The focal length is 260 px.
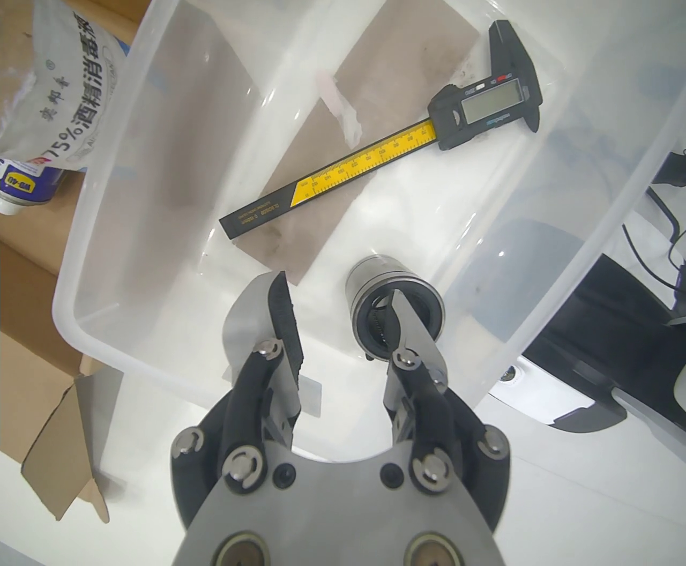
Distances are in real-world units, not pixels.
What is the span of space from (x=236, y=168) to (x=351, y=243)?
97 mm

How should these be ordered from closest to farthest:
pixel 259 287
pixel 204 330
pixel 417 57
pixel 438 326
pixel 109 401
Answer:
pixel 259 287
pixel 438 326
pixel 417 57
pixel 204 330
pixel 109 401

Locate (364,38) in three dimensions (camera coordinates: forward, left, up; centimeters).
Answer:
(15.7, -1.7, 16.6)

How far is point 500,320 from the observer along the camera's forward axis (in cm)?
13.3

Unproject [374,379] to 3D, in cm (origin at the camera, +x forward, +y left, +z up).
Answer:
(23.1, -3.2, -7.7)

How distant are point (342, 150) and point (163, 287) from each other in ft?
0.505

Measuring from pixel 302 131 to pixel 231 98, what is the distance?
50 millimetres

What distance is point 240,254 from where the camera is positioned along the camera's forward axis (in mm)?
198

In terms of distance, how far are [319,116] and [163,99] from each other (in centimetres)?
10.4

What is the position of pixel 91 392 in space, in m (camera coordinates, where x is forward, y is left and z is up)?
(0.237, 0.243, -0.097)

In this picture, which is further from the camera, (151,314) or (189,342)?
(189,342)

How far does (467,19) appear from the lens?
153 millimetres

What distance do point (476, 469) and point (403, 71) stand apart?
0.217 m

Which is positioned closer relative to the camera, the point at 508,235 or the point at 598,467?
the point at 508,235

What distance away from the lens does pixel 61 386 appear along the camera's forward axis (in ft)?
0.493

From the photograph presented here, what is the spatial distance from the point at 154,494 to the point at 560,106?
53.5cm

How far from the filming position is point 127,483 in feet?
0.898

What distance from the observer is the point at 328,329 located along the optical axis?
217 millimetres

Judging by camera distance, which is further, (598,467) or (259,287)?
(598,467)

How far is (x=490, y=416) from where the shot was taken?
106.9 centimetres

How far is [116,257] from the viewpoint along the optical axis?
0.114m

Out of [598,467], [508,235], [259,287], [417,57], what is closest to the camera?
[259,287]

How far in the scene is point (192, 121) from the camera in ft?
0.384
